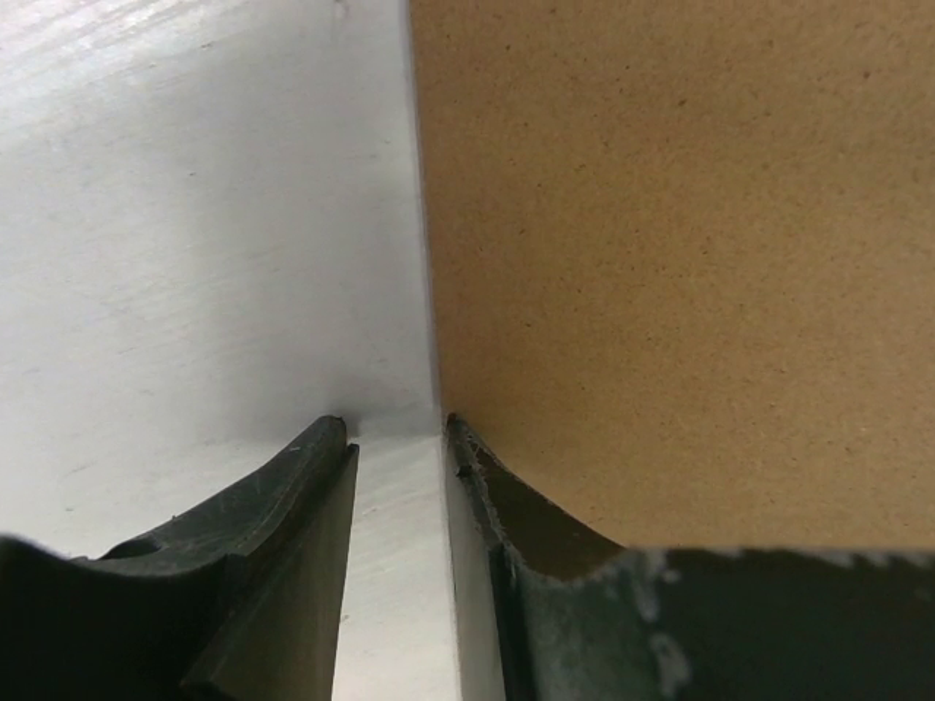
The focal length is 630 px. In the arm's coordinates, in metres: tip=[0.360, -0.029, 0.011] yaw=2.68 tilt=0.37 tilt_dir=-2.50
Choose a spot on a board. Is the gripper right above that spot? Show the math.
Board: at (737, 263)
Going straight down, the gripper lands at: (394, 426)
Offset right in the picture ≈ 0.077 m
Offset up in the picture ≈ 0.037 m
Picture right, in the arm's axes = (cos(yaw), sin(yaw)) = (cos(2.68), sin(2.68)) = (-0.895, 0.445)
Picture up, in the arm's axes = (-sin(yaw), cos(yaw)) = (-0.445, -0.895)
Move = offset right × picture right + offset up × picture up = 0.077 × (-0.895, 0.445) + 0.037 × (-0.445, -0.895) = (-0.085, 0.001) m
Goal = tip + move = (0.360, -0.029) + (-0.085, 0.001) = (0.275, -0.028) m
Distance to move = √((-0.085)² + 0.001²) = 0.085 m
Lined up (within 0.02 m)? 0.085 ≥ 0.02, so no
